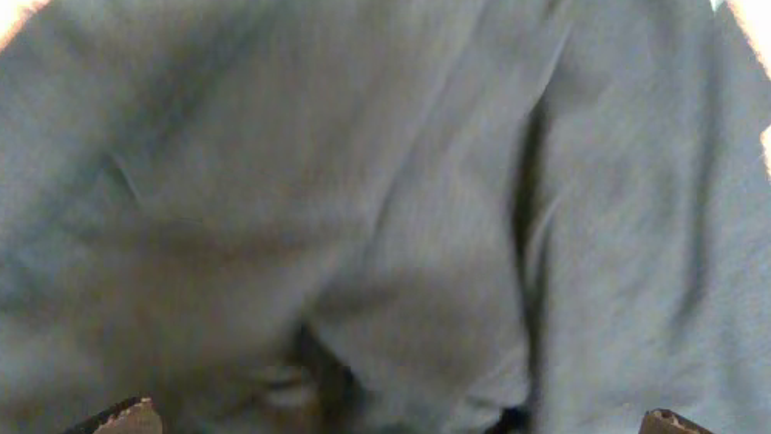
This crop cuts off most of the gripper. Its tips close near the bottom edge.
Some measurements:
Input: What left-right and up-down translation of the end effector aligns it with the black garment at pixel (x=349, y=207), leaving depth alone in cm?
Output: left by 1.9 cm / up by 0.5 cm
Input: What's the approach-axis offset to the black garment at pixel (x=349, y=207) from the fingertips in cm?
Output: 10.3 cm
